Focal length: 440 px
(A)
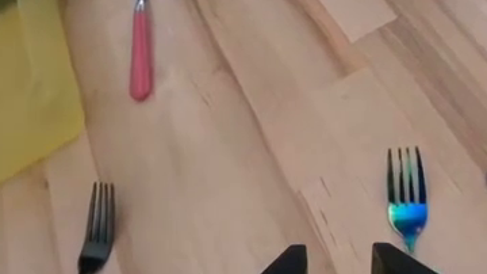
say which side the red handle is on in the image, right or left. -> left
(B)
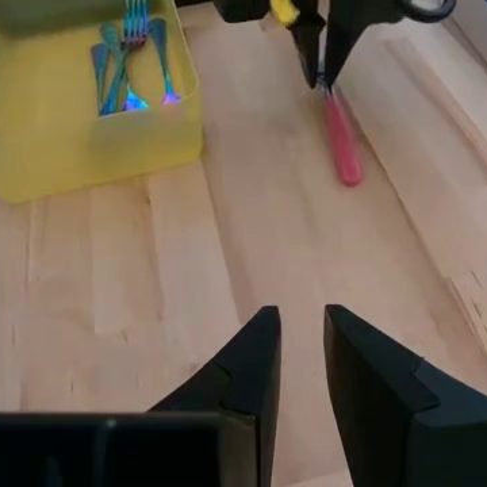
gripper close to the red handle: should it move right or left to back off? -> left
